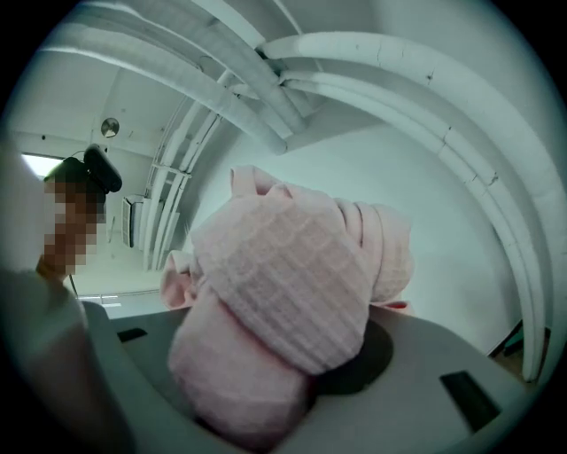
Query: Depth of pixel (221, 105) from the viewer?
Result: Pixel (221, 105) sits 0.454 m from the camera.
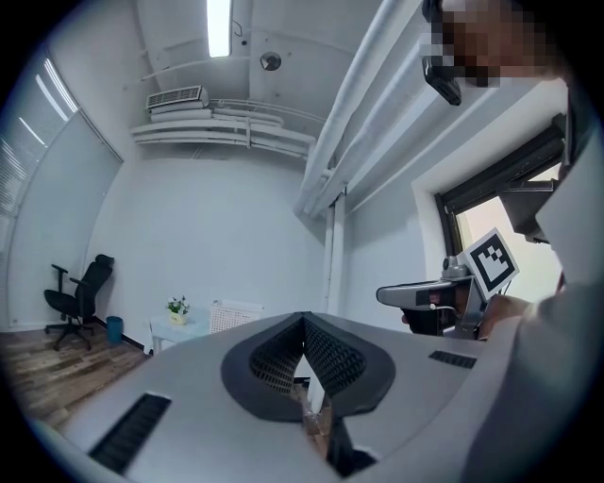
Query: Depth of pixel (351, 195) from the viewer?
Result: Pixel (351, 195) sits 1.301 m from the camera.
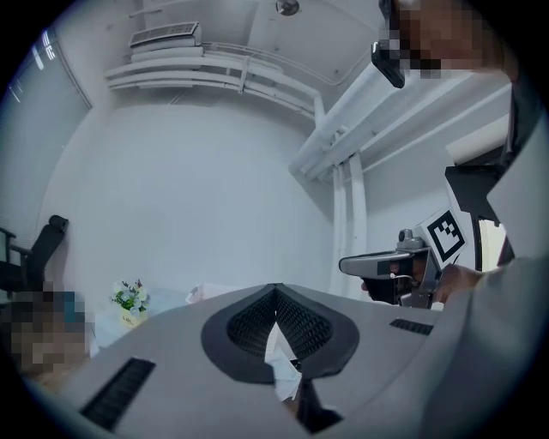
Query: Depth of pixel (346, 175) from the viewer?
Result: Pixel (346, 175) sits 0.992 m from the camera.
